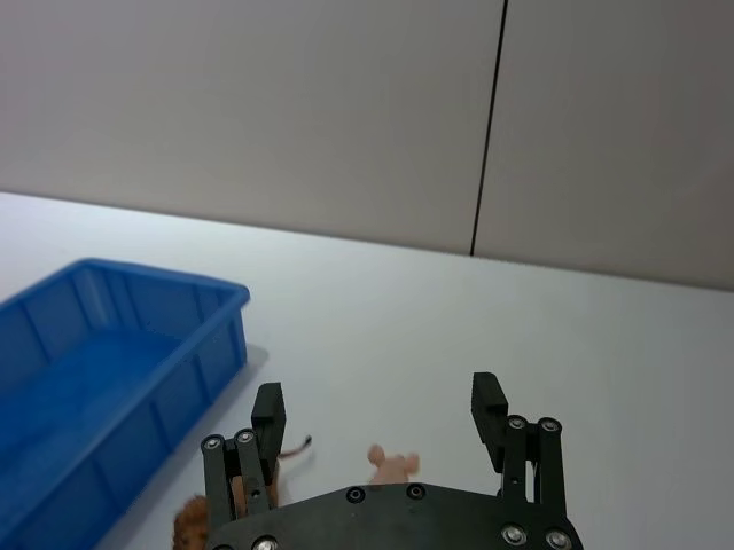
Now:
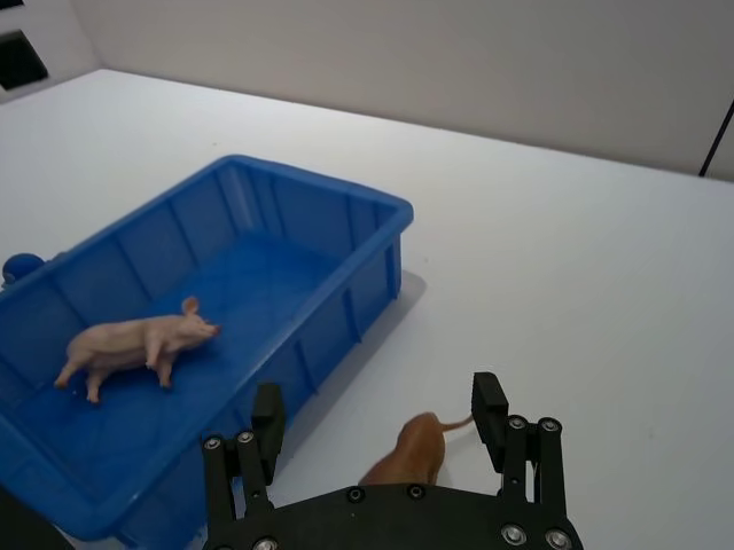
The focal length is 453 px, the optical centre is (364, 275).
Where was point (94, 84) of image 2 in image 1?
out of view
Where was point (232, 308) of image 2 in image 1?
[88, 396]
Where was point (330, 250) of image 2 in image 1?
[183, 334]
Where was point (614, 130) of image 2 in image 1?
[408, 225]
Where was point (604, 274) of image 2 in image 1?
[406, 329]
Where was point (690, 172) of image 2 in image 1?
[464, 253]
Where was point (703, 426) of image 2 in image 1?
[470, 424]
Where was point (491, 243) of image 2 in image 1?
[321, 316]
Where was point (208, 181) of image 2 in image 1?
[62, 283]
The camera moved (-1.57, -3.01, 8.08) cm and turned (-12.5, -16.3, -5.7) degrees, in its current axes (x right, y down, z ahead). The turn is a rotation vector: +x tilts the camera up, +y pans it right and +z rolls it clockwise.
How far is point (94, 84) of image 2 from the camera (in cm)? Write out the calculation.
Same point in image 1: out of view, so can't triangulate
Depth ≈ 75.5 cm
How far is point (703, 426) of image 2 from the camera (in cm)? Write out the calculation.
Same point in image 1: (470, 424)
Lens distortion: small
Without the rotation = (470, 424) rotated by (12.5, 16.3, 5.7) degrees = (598, 347)
Parallax in x = 598 - 703 = -105 px
Pixels from centre = 598 - 364 = 234 px
Depth = (focal length · move right - pixels from centre · move ahead) / parallax = (453 · (-1.57) - 234 · 8.08) / (-105) = (-711.21 - 1890.72) / (-105) = -2601.93 / (-105) = 24.8 cm
